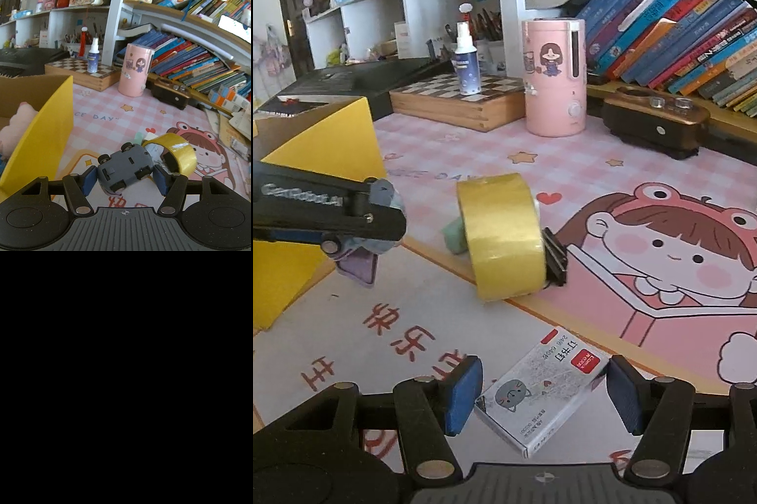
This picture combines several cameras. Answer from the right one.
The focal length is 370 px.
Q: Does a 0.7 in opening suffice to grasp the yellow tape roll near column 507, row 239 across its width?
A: No.
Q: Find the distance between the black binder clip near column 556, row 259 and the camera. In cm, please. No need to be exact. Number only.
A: 27
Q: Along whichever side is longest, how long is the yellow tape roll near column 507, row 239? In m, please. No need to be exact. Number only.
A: 0.08
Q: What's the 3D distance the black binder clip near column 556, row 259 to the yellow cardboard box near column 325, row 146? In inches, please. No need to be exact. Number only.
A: 9
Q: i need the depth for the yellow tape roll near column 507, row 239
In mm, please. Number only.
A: 212
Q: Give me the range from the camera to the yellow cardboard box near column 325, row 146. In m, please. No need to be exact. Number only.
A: 0.28
